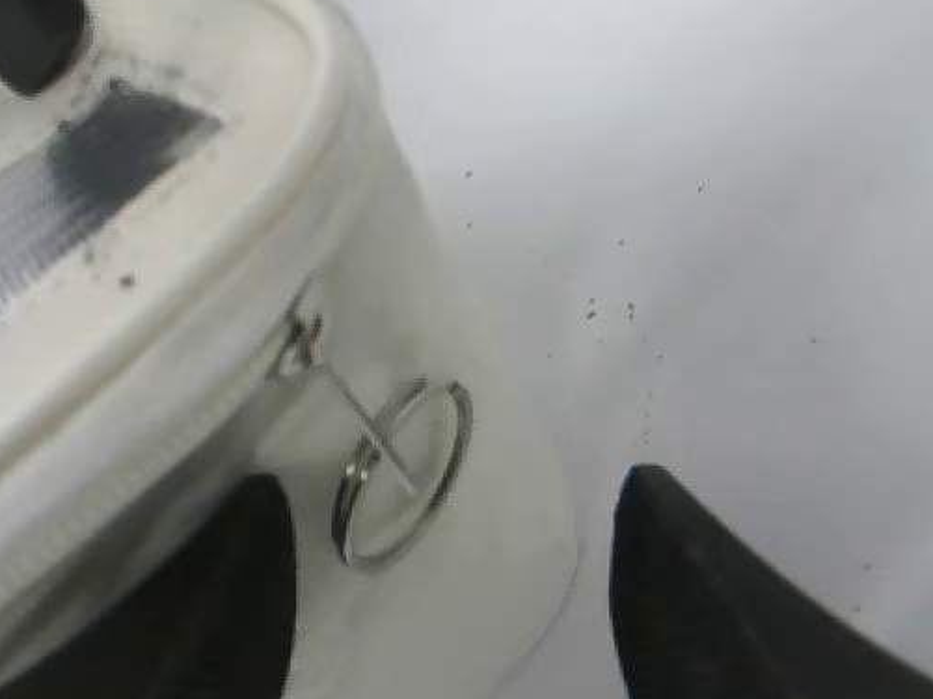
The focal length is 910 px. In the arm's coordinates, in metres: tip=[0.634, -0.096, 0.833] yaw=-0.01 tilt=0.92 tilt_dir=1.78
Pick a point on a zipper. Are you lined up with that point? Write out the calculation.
Zipper: pixel (302, 345)
Where the gripper would land if lowered straight down: (564, 652)
Offset right in the picture ≈ -0.008 m
Offset up in the picture ≈ 0.015 m
Picture right, in the arm's axes = (cos(yaw), sin(yaw)) = (cos(-0.01), sin(-0.01)) = (1.000, -0.010)
Picture up, in the arm's axes = (-sin(yaw), cos(yaw)) = (0.010, 1.000)
Move = offset right × picture right + offset up × picture up = -0.008 × (1.000, -0.010) + 0.015 × (0.010, 1.000) = (-0.008, 0.015) m
Target = tip + move = (0.634, -0.096) + (-0.008, 0.015) = (0.626, -0.081) m
Length of the move = √((-0.008)² + 0.015²) = 0.017 m
Lined up (within 0.02 m)? 0.017 < 0.02, so yes
